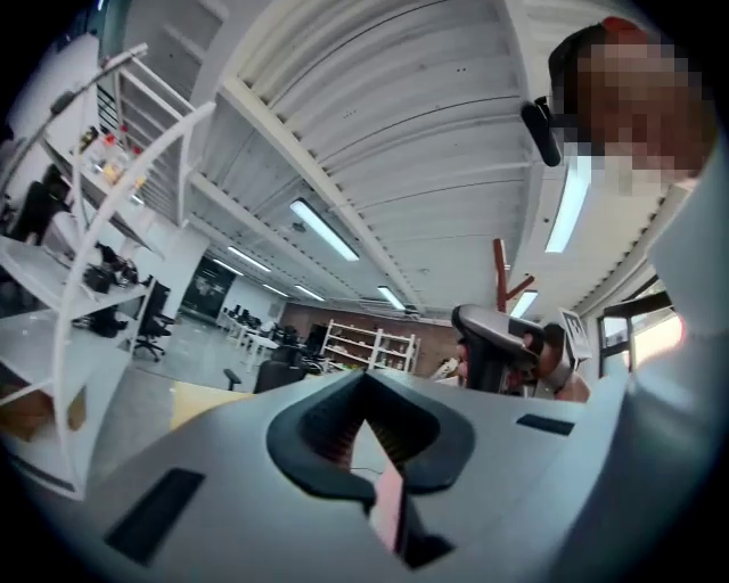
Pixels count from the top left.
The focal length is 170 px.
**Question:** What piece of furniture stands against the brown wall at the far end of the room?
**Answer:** a white-framed shelving unit

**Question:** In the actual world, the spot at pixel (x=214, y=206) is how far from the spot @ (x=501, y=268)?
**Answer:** about 4.32 m

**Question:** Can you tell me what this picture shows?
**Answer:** A fisheye view from a gripper shows a large office-like room with white shelves, dark chairs and desks, a hand holding a grey and black device, and a person with a blurred face at the upper right.

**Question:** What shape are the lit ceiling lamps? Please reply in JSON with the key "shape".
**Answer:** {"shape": "long rectangle"}

